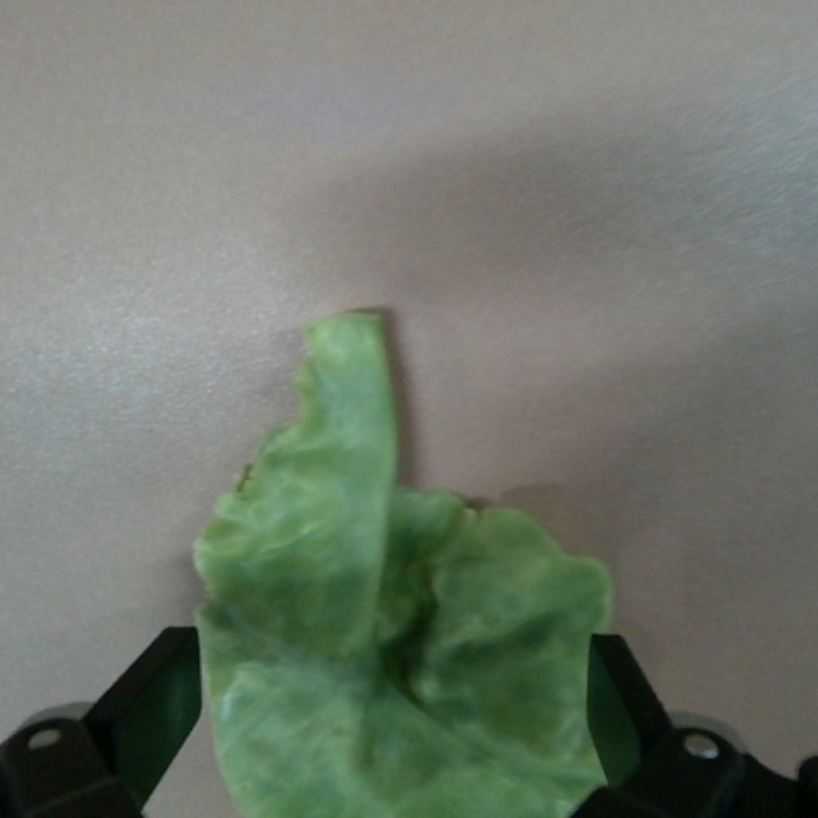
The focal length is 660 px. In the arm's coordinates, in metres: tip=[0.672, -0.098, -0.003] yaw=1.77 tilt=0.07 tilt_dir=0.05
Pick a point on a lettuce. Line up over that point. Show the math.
Lettuce: pixel (396, 631)
Where the gripper would land: (395, 666)
Offset right in the picture ≈ 0.001 m
Offset up in the picture ≈ 0.012 m
Picture right, in the arm's axes = (cos(yaw), sin(yaw)) = (cos(1.77), sin(1.77)) = (-0.198, 0.980)
Picture up, in the arm's axes = (-sin(yaw), cos(yaw)) = (-0.980, -0.198)
Move = offset right × picture right + offset up × picture up = 0.001 × (-0.198, 0.980) + 0.012 × (-0.980, -0.198) = (-0.012, -0.001) m
Goal = tip + move = (0.672, -0.098) + (-0.012, -0.001) = (0.660, -0.099) m
Distance to move = √((-0.012)² + (-0.001)²) = 0.012 m
Lined up before moving (within 0.02 m)? 0.012 < 0.02, so yes
